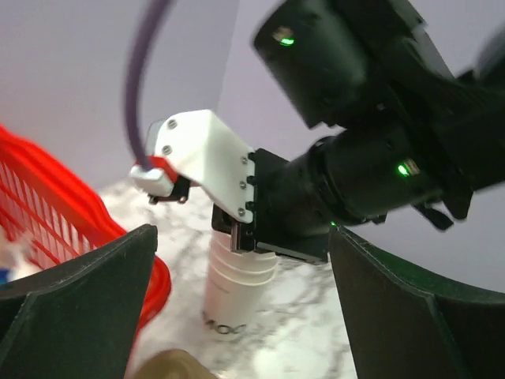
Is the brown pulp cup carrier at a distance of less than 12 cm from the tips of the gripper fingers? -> no
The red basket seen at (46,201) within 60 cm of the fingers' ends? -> yes
